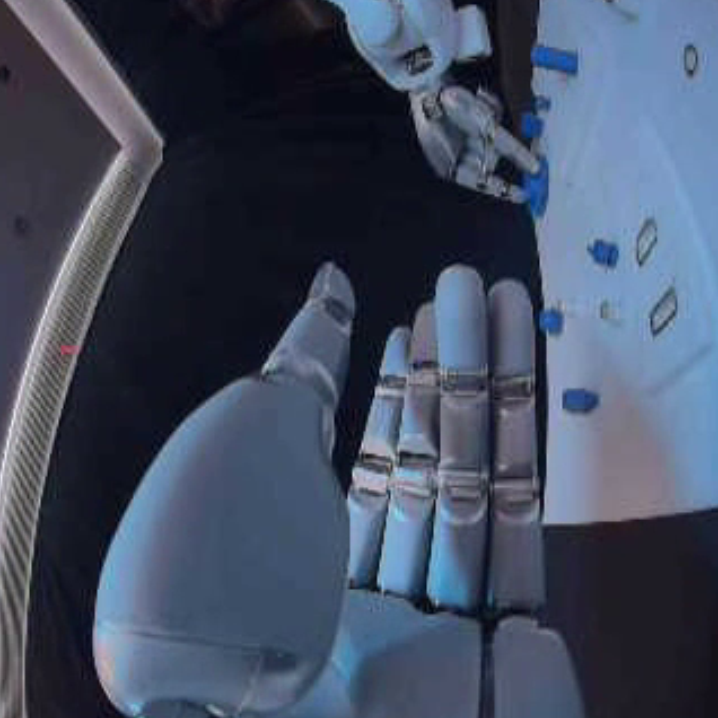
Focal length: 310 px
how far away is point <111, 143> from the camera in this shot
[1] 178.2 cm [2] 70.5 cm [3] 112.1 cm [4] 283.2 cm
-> 3
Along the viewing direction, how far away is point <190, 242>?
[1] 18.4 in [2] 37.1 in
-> 2
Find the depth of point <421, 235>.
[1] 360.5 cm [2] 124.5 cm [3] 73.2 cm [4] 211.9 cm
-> 3
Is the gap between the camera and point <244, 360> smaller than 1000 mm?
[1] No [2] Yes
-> 2
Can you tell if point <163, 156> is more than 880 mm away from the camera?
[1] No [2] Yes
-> 2
